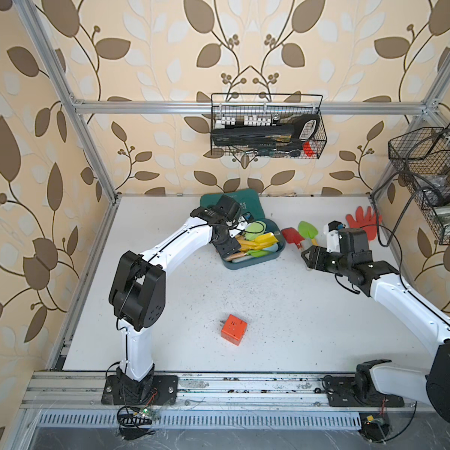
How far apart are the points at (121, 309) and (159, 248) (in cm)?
13.4
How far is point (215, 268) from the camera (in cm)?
99.7
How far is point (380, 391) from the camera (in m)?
0.625
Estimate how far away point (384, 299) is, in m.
0.559
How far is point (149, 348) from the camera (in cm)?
62.7
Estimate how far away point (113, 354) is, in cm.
59.5
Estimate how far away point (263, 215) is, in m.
1.102
